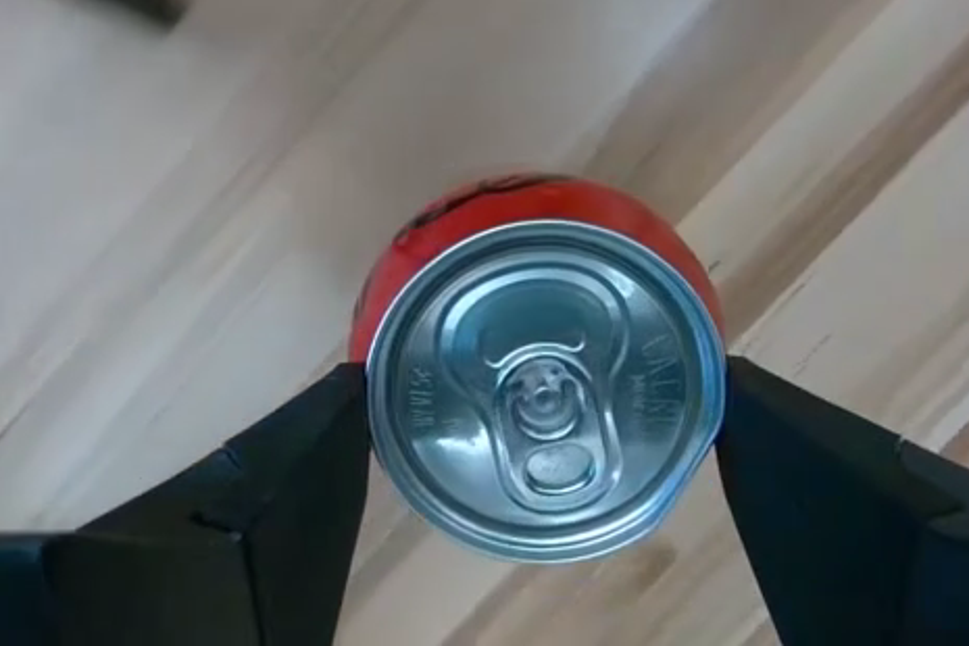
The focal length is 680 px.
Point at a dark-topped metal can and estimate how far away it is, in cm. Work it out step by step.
Location: (538, 344)
Edge pixels: (494, 179), (594, 555)
Apparent size = sqrt((594 - 494)**2 + (555 - 179)**2) = 389 px
Real size ~ 6.0 cm
Distance from the camera = focal length * real size / apparent size = 680 * 6.0 / 389 = 10.5 cm
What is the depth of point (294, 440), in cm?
7.7
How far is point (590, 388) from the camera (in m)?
0.100
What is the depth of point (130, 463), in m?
0.220
